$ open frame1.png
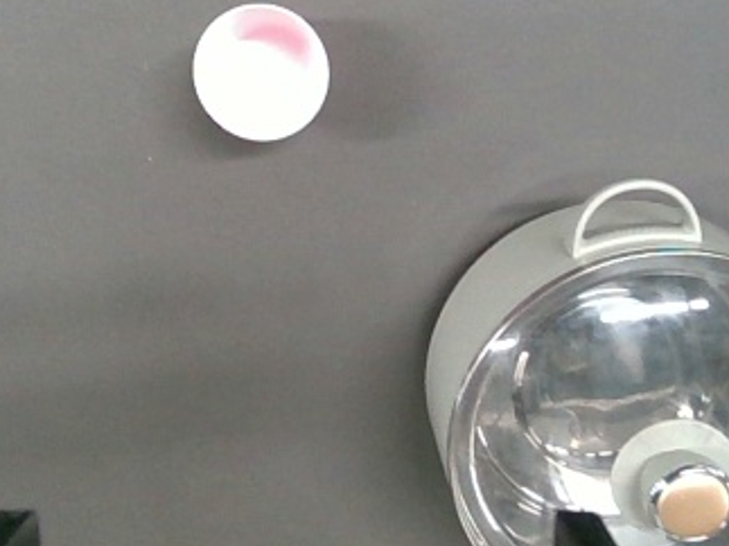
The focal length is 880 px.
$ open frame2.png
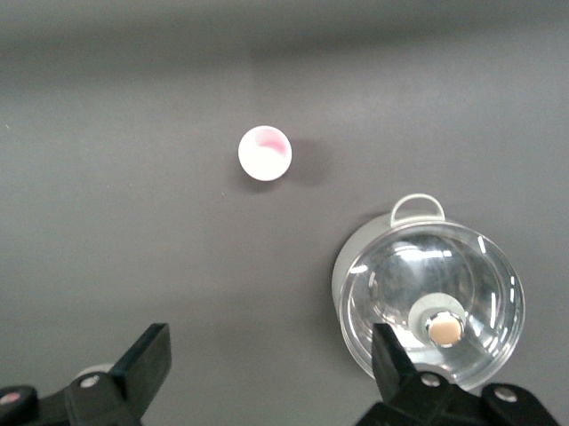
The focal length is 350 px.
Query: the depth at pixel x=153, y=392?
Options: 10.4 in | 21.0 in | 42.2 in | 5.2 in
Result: 5.2 in
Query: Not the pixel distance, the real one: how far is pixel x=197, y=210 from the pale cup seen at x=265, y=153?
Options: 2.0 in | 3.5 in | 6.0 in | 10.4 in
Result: 6.0 in
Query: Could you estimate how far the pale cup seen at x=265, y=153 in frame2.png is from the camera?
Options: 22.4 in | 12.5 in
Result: 22.4 in
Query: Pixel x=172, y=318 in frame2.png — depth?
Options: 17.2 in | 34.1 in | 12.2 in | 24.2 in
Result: 24.2 in
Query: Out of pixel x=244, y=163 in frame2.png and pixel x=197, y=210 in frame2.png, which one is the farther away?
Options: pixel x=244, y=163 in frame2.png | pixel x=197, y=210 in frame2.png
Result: pixel x=197, y=210 in frame2.png
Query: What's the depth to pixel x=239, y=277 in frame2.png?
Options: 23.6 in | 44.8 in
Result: 23.6 in
